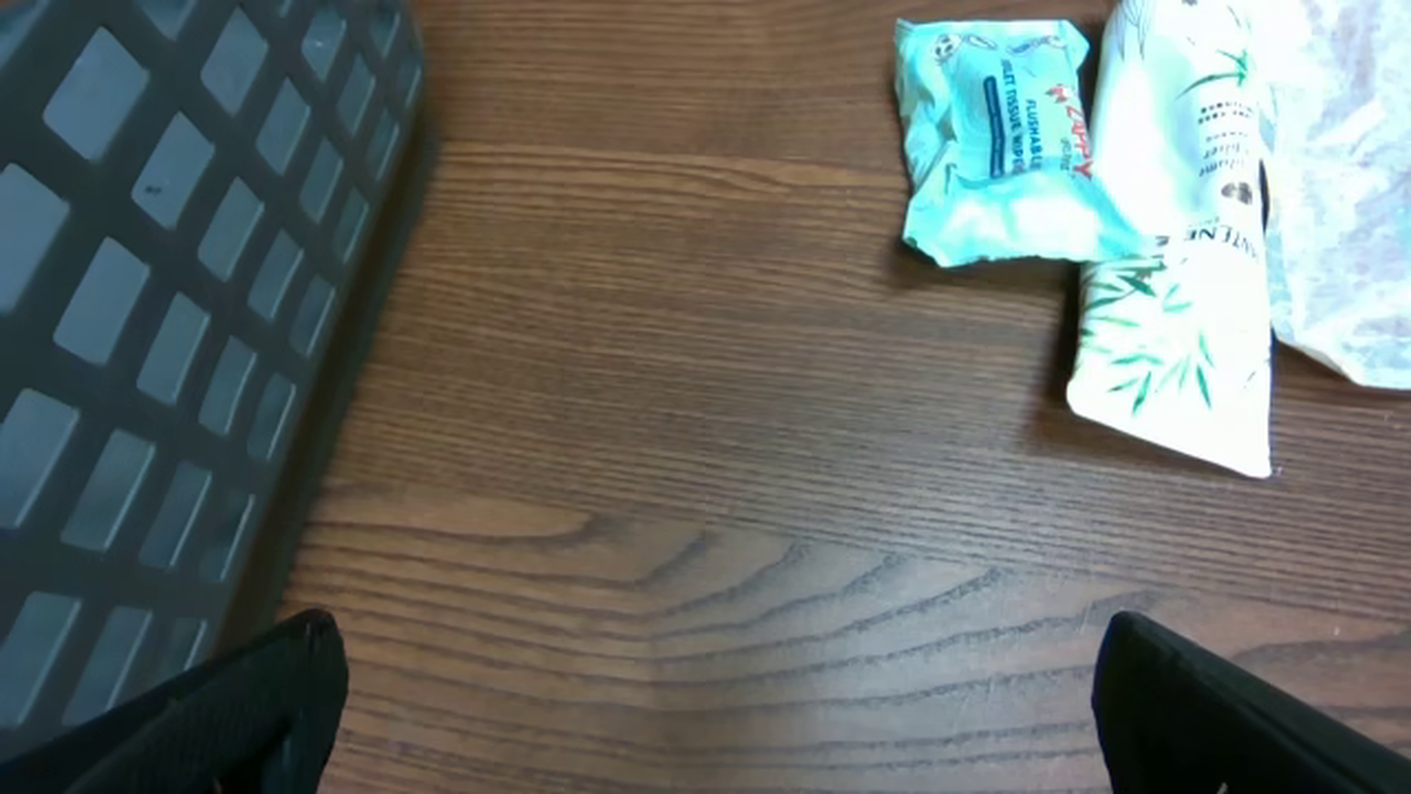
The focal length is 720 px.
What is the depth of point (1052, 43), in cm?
27.8
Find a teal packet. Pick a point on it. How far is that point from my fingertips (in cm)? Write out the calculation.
Where the fingertips would meet: pixel (702, 652), depth: about 9.5 cm
Teal packet: pixel (1006, 199), depth: about 24.9 cm
Ahead = object depth - fingertip depth = 24.9 - 9.5 = 15.4 cm
Right of the fingertips: about 10.4 cm
Down from the fingertips: about -10.3 cm
Total distance = sqrt(ahead^2 + right^2 + down^2) = sqrt(15.4^2 + 10.4^2 + (-10.3)^2) = 21.2 cm
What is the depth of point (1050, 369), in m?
0.26
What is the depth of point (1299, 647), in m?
0.21
